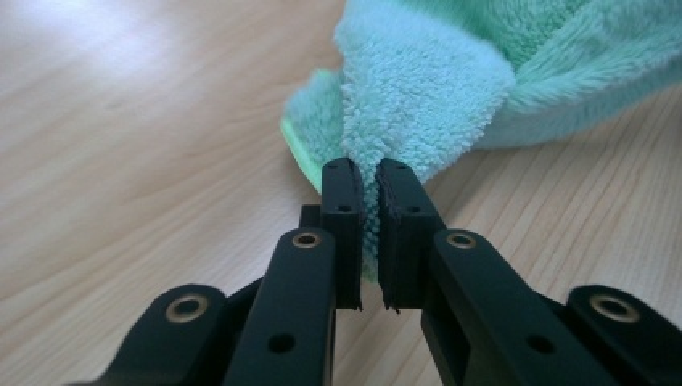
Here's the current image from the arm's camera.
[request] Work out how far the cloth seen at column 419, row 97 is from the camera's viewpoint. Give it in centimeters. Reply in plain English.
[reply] The cloth seen at column 419, row 97 appears at a camera distance of 14.5 centimeters.
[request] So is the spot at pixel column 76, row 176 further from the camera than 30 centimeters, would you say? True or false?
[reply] false
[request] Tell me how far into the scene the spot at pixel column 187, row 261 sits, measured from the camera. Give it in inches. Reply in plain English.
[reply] From the lens, the spot at pixel column 187, row 261 is about 5.8 inches away.
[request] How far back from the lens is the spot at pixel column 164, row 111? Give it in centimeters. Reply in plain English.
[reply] The spot at pixel column 164, row 111 has a depth from the camera of 18.3 centimeters.
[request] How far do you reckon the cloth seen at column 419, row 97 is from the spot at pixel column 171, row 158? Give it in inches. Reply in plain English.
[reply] In the real scene, the cloth seen at column 419, row 97 and the spot at pixel column 171, row 158 are separated by 4.7 inches, point to point.
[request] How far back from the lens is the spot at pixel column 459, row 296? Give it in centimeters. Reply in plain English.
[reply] Measured from the camera, the spot at pixel column 459, row 296 is 6.3 centimeters away.
